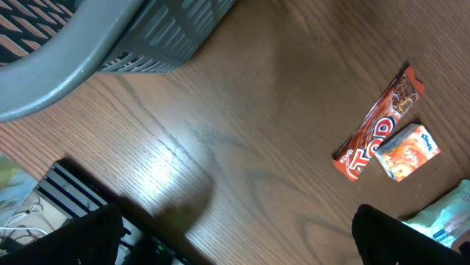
**A hand reaching in from which edge of the photo is less likely to knock the small orange packet at (410, 148), right or left?**
left

**Which way does the red-brown chocolate bar at (404, 92) travel if it's shoved inward, toward the photo's middle, left or right?**
left

**If you cut the photo in half but wanted to keep the red-brown chocolate bar at (404, 92), which half would you keep, left or right?**
right

